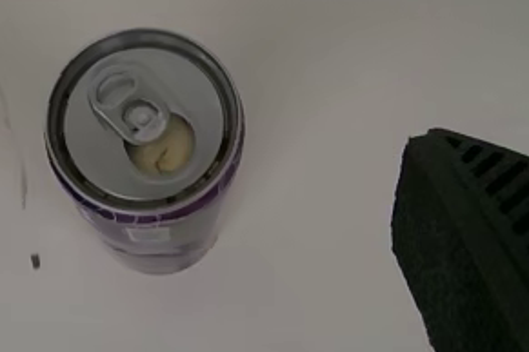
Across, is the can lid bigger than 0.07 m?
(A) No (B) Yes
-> A
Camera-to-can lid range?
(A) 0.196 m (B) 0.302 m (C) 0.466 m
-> A
